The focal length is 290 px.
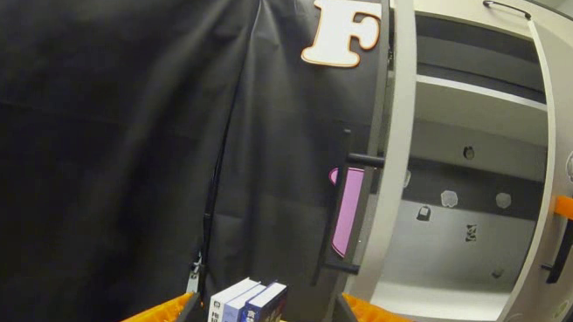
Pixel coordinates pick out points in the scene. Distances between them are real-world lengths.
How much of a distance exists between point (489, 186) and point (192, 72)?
2.564 feet

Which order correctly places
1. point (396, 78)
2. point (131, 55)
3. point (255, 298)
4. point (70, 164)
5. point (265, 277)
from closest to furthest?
point (396, 78) < point (70, 164) < point (131, 55) < point (255, 298) < point (265, 277)

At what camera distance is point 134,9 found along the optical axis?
39.4 centimetres

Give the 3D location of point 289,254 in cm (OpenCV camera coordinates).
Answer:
(1.1, 29.9, 74.7)

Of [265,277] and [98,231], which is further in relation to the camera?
[265,277]

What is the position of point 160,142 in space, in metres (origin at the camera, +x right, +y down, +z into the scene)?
(-0.266, -0.047, 0.547)

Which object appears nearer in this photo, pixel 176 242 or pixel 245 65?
pixel 176 242

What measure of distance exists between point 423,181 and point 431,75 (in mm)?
314

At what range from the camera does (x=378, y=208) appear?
162 millimetres

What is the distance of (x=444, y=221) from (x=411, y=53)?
57.3 cm

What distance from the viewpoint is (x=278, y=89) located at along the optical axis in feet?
2.553

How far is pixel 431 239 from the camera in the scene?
594mm

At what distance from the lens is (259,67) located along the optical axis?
775 mm

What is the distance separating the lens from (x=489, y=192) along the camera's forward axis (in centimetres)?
56.0

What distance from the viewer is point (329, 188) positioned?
0.727 m

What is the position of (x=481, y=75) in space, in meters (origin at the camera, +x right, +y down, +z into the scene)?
(0.511, -0.260, 0.566)

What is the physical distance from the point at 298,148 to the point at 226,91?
0.851 feet

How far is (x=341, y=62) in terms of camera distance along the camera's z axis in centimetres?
72.4

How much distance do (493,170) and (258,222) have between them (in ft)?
2.142

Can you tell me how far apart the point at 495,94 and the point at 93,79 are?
687 millimetres

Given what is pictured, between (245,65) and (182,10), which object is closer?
(182,10)

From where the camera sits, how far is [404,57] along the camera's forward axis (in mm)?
171

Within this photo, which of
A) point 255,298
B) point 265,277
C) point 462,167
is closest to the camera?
point 255,298
